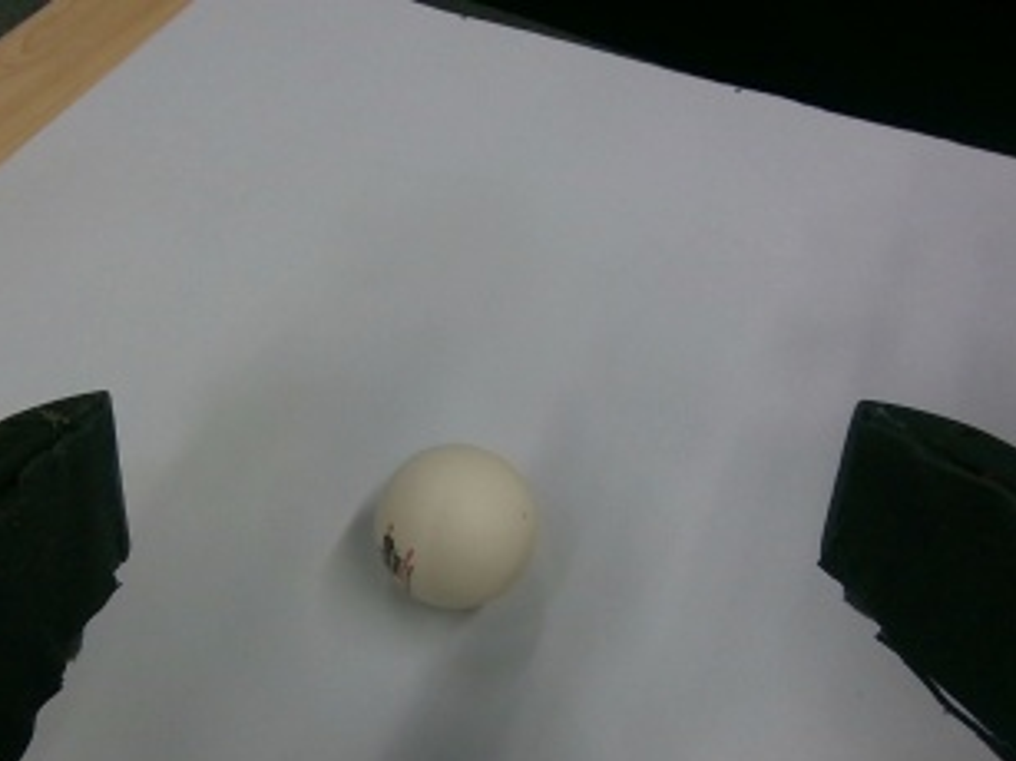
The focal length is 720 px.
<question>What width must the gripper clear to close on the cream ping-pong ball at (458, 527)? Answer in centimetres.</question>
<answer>Looks like 3.9 cm.</answer>
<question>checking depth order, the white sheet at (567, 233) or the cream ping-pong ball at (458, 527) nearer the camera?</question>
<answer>The cream ping-pong ball is in front.</answer>
